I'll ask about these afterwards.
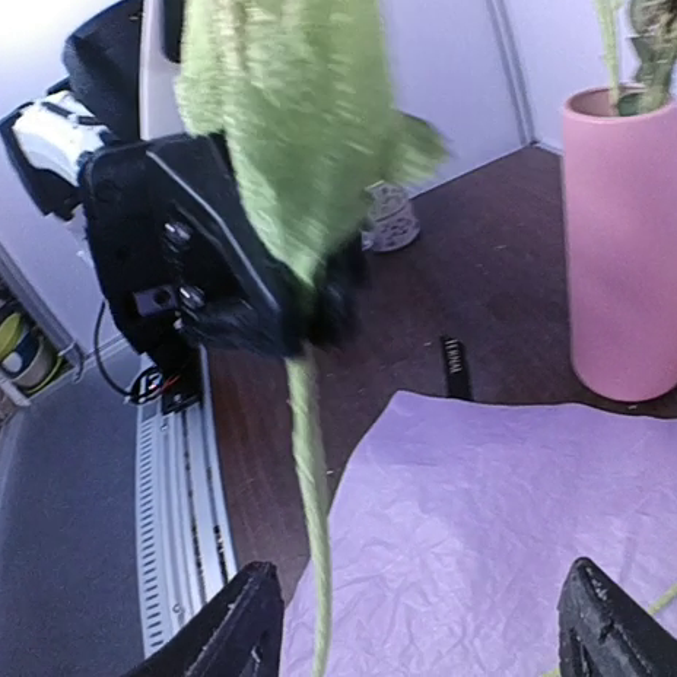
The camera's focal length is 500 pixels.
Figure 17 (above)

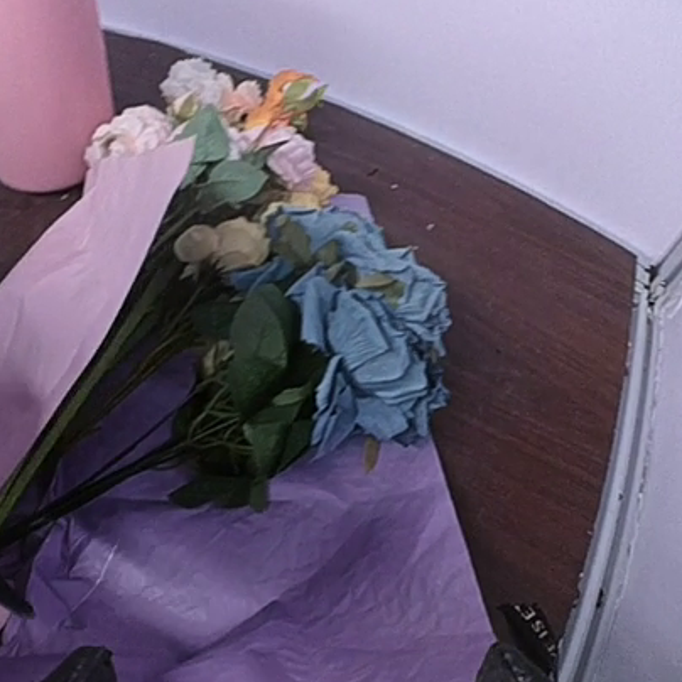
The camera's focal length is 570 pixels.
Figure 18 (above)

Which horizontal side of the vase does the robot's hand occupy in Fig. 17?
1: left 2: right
1
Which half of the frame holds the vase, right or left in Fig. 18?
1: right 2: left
2
